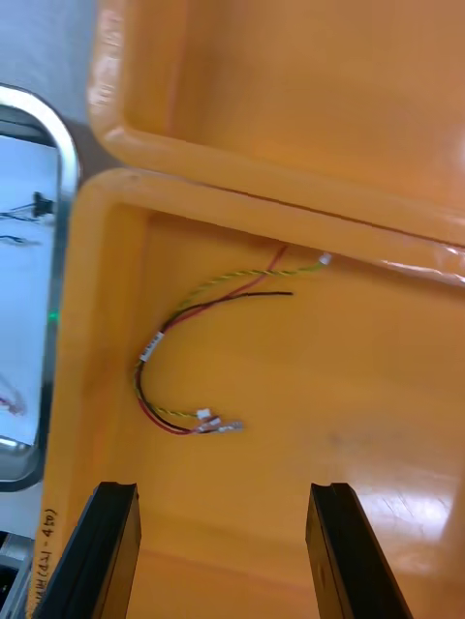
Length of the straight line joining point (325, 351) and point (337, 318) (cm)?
Around 2.3 centimeters
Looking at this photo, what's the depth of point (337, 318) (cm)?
Around 24.5 centimeters
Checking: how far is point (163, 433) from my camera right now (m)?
Around 0.274 meters
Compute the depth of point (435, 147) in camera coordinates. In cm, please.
Around 21.5 centimeters
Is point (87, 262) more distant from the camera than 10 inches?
No
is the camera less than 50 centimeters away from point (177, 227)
Yes
